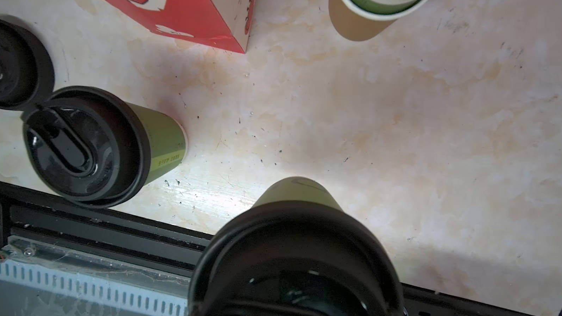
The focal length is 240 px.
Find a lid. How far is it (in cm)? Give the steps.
Pixel: (82, 144)
Opposite edges: (39, 175), (126, 119)
Apparent size = √((126 - 39)² + (175 - 119)²) = 103 px
Actual size ≈ 7.5 cm
Depth = focal length × actual size / apparent size = 240 × 7.5 / 103 = 17.5 cm
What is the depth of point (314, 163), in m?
0.292
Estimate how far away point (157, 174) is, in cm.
23.3
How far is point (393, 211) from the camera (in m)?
0.301
